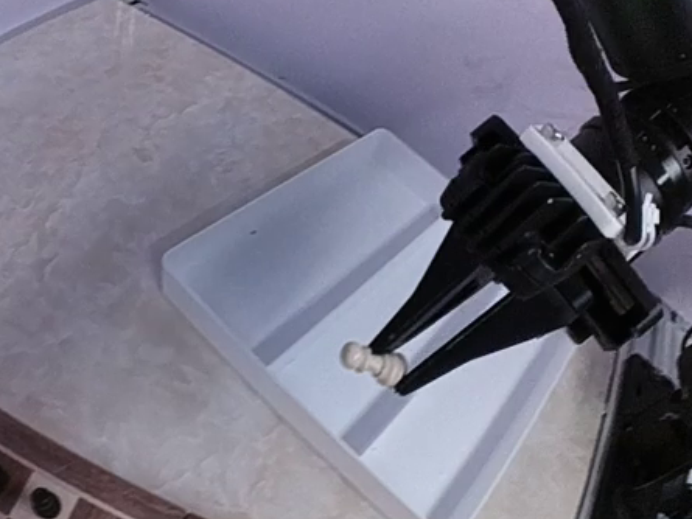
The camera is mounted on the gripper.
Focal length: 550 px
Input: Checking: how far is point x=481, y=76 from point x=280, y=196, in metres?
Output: That's roughly 0.249 m.
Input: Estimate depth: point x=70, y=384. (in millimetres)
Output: I'd say 312 mm.
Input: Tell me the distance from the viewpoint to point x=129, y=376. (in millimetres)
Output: Maybe 331 mm.
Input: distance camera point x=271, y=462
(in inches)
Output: It's roughly 13.0 in from the lens.
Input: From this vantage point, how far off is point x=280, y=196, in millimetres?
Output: 468 mm.
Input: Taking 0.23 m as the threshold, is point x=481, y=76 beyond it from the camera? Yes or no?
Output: yes
